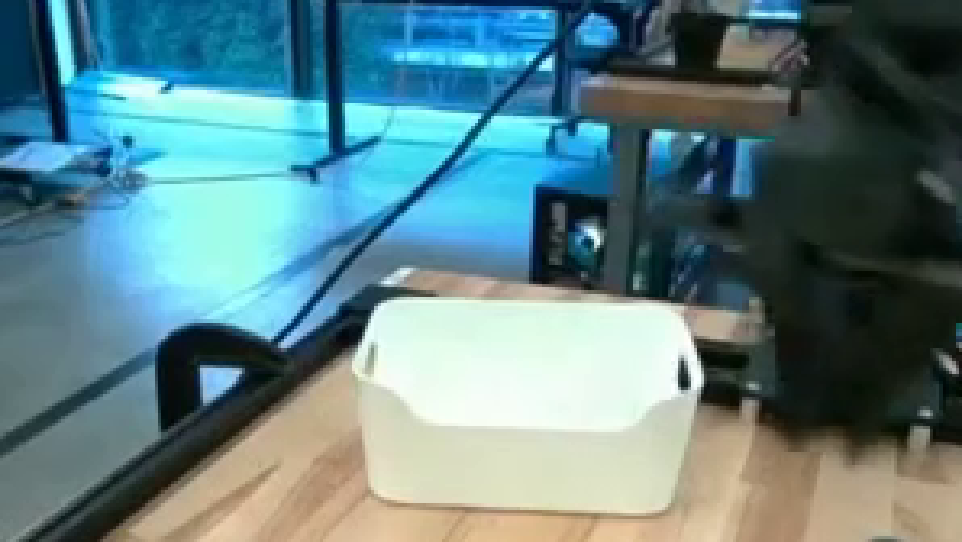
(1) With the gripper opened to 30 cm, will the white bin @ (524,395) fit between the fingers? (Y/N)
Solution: Y
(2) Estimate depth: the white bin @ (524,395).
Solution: 68.1 cm
